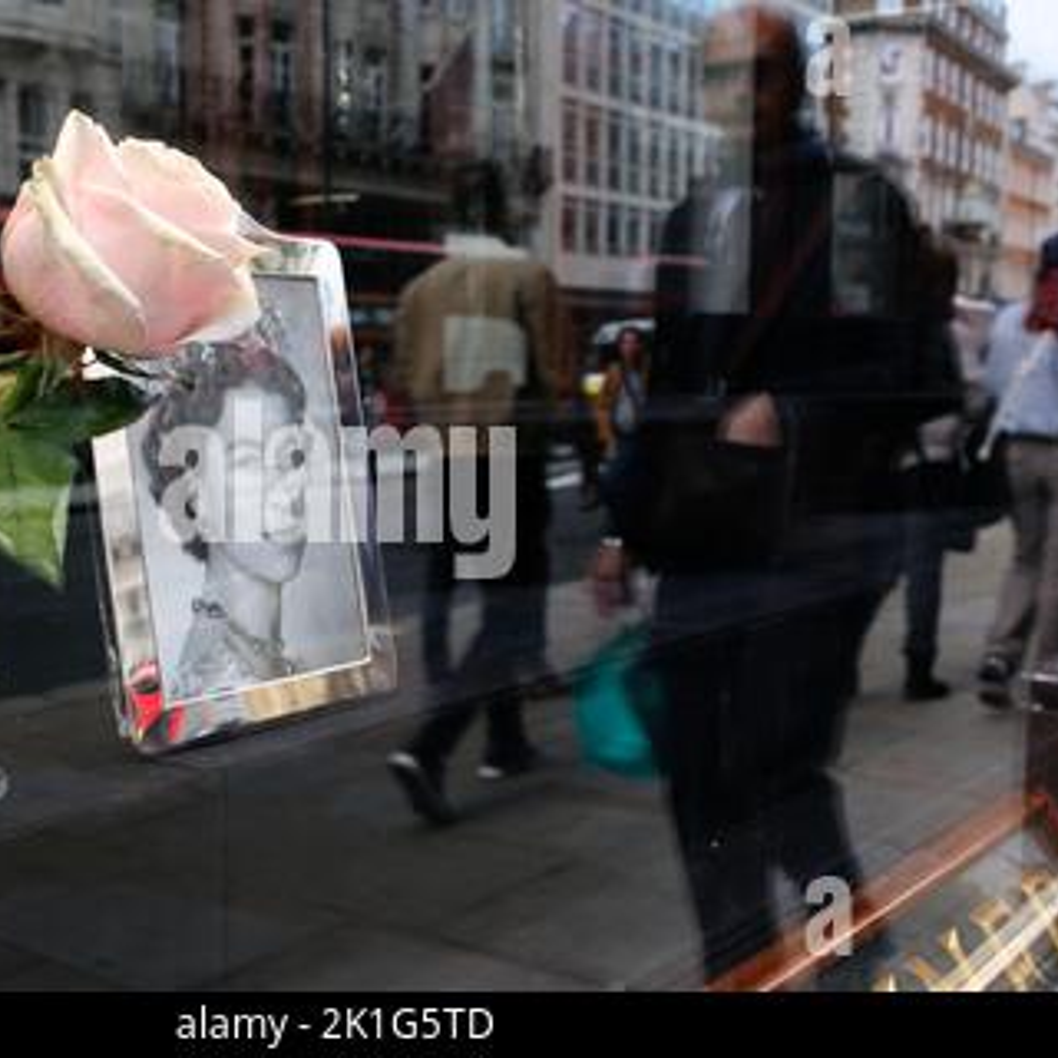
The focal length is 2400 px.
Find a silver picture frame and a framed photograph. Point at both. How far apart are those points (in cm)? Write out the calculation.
Silver picture frame: at (338, 557), depth ≈ 101.3 cm
Framed photograph: at (249, 527), depth ≈ 98.2 cm
Offset across the image ≈ 3.9 cm
Depth offset = 101.3 - 98.2 = 3.1 cm
Total distance = √(offset across the image² + depth offset²) = √(3.9² + 3.1²) = 5.0 cm
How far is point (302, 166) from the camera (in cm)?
119.6
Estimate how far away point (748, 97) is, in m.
1.497
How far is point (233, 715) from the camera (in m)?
0.956
